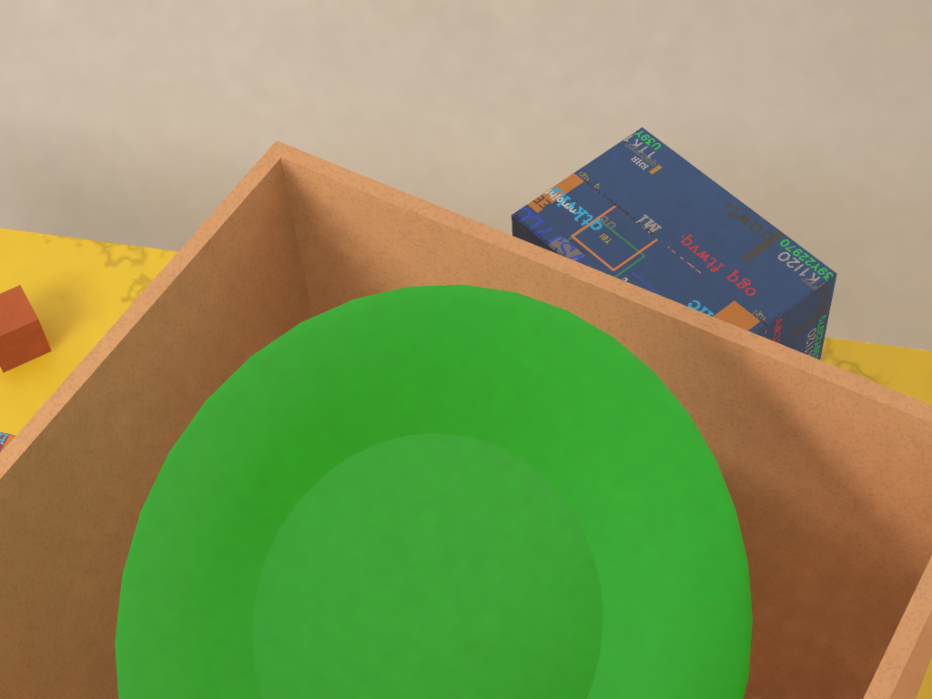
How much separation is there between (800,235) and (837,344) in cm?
21.8

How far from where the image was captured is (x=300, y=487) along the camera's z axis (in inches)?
18.29

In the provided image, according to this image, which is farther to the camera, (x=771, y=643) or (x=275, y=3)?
(x=275, y=3)

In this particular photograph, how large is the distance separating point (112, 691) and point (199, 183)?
51.5cm

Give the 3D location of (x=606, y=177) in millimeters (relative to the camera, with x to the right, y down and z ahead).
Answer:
(52, -64, 618)

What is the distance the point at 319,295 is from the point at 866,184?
433 mm

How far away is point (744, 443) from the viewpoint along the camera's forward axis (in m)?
0.549

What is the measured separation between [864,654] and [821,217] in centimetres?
41.8

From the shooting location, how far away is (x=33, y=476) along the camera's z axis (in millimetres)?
510

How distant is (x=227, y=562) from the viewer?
0.451 meters

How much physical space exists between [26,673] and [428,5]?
0.478 meters

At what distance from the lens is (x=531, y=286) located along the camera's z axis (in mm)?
547

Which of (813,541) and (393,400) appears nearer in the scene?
(393,400)

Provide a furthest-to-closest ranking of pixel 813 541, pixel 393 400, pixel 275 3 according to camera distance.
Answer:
pixel 275 3 > pixel 813 541 > pixel 393 400

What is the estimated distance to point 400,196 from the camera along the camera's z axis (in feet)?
1.823

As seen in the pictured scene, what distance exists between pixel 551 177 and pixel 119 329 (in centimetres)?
50.4

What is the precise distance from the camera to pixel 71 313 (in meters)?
0.819

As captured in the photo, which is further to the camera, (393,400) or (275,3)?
(275,3)

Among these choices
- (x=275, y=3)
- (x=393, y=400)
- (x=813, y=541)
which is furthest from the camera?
(x=275, y=3)

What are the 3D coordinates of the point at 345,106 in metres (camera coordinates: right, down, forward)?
(-0.071, -0.143, 0.985)

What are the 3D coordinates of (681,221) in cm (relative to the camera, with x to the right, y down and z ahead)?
(7.8, -4.6, 60.3)

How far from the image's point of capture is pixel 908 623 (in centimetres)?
45.1

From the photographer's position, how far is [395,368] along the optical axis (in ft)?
1.543
